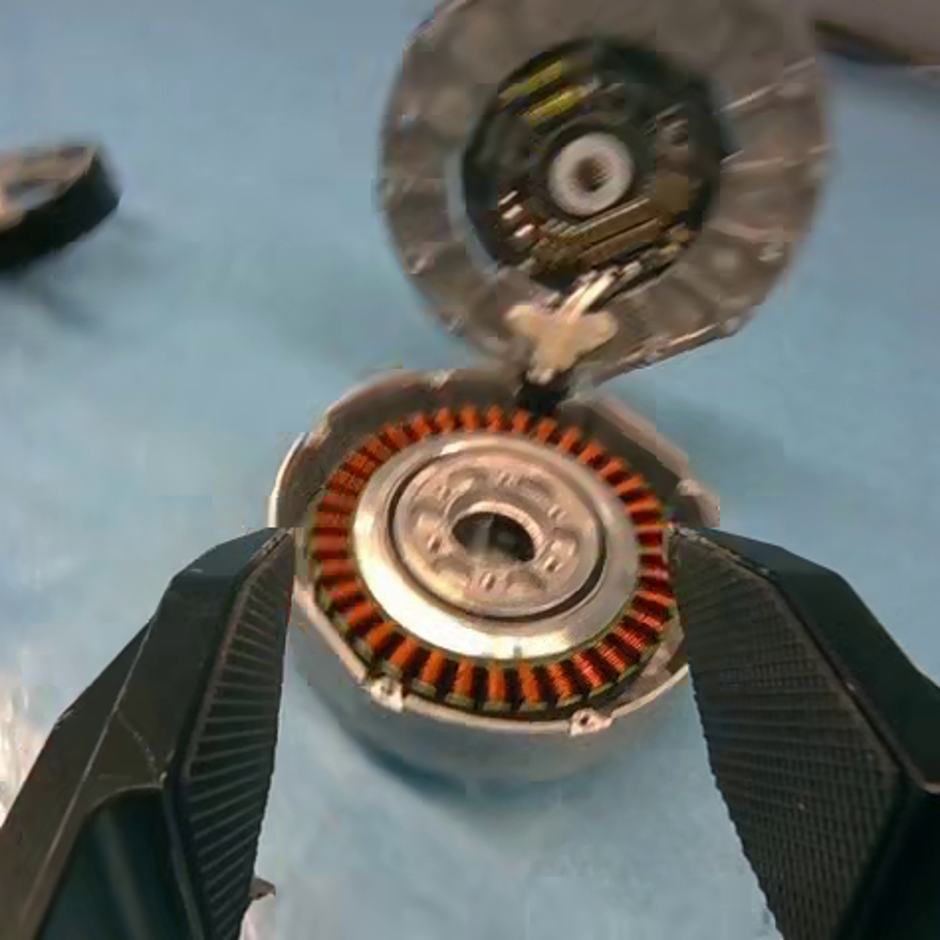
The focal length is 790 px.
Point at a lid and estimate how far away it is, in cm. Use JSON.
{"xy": [601, 177], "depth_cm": 16.3}
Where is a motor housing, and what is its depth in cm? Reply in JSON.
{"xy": [486, 564], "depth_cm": 15.4}
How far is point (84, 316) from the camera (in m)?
0.25
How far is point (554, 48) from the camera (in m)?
0.15
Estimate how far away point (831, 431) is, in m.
0.22
